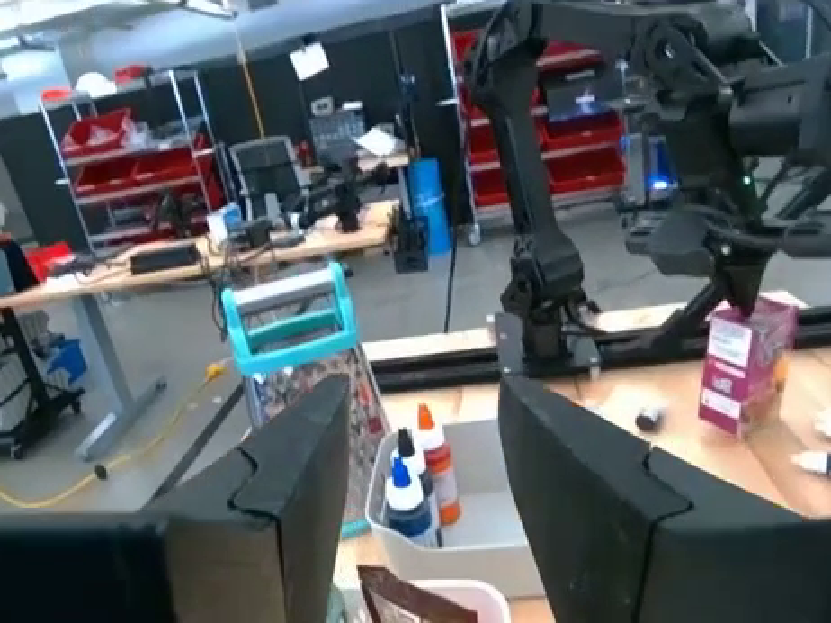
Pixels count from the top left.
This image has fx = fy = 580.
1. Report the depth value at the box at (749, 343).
21.2 inches
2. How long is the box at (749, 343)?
5.4 inches
